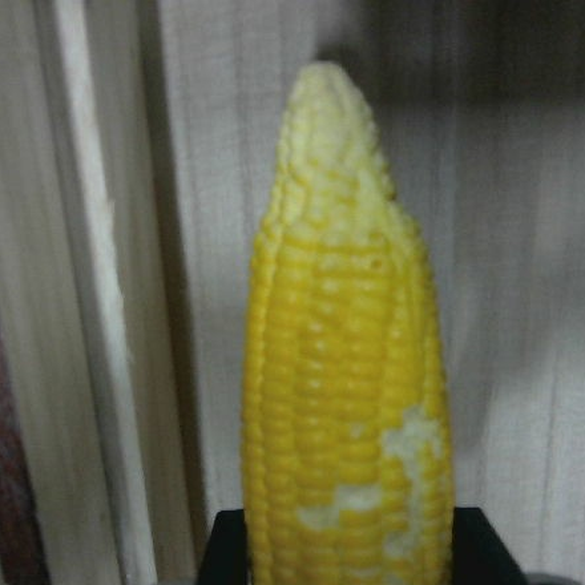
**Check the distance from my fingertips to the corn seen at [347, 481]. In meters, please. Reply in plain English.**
The corn seen at [347, 481] is located 0.043 m from the end effector's fingertips.

